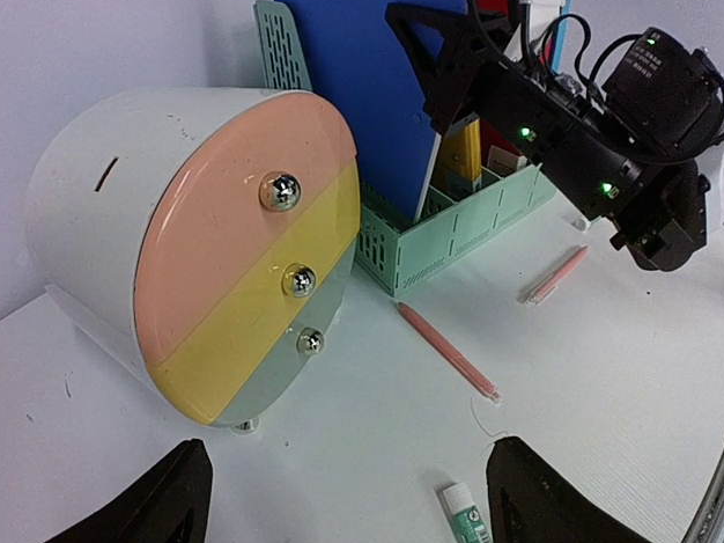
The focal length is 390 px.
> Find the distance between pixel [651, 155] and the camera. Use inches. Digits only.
7
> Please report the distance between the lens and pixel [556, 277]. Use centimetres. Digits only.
43
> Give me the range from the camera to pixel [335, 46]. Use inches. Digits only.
13
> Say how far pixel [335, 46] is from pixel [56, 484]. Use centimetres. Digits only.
51
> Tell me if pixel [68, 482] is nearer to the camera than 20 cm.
No
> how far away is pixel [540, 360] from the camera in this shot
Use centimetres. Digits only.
37
